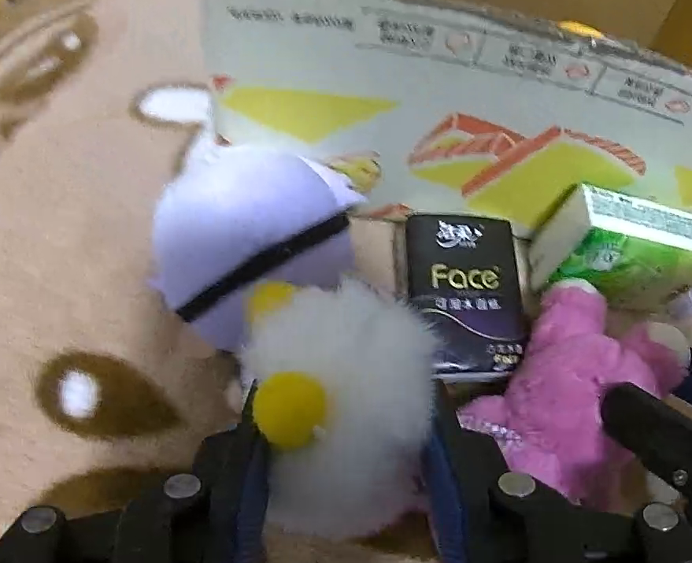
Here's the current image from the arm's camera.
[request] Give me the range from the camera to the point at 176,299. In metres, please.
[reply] About 0.156 meters
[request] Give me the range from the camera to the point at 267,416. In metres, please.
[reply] About 0.095 meters
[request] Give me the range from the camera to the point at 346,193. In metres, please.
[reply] About 0.175 meters
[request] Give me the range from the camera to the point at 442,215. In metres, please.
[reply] About 0.190 meters
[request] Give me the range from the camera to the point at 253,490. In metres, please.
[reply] About 0.086 meters
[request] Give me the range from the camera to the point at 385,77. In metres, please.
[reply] About 0.140 meters
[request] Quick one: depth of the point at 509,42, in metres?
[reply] About 0.121 meters
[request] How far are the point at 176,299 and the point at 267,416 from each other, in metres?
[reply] About 0.077 meters
